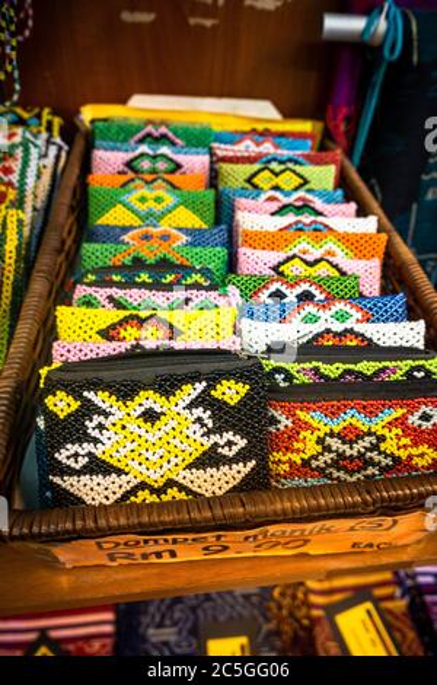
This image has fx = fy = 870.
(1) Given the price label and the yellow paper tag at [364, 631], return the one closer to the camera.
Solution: the price label
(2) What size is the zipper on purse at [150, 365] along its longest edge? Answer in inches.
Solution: 4.1 inches
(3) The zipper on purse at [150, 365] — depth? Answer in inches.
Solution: 17.4 inches
